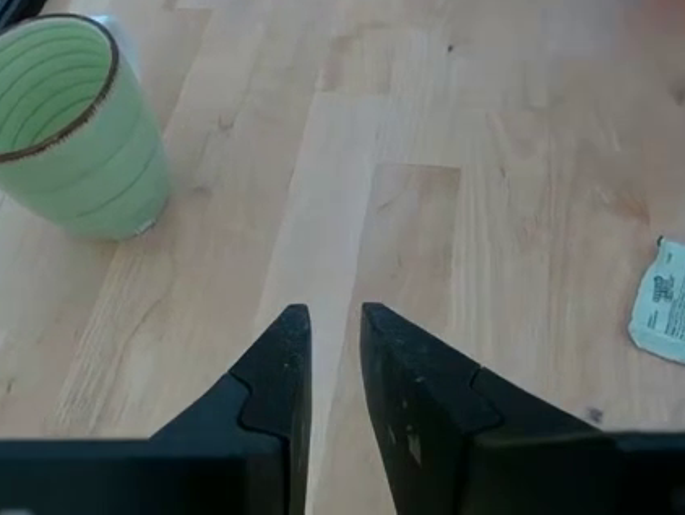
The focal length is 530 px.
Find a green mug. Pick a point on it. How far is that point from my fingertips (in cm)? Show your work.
Where the fingertips would meet: at (330, 320), depth ≈ 11.0 cm
Green mug: at (103, 173), depth ≈ 24.3 cm
Ahead = object depth - fingertip depth = 24.3 - 11.0 = 13.3 cm
Right of the fingertips ≈ -9.3 cm
Down from the fingertips ≈ -4.5 cm
Straight-line distance = √(ahead² + right² + down²) = √(13.3² + (-9.3)² + (-4.5)²) = 16.8 cm
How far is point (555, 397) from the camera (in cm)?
22.9
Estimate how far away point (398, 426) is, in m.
0.081
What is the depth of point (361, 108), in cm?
32.8
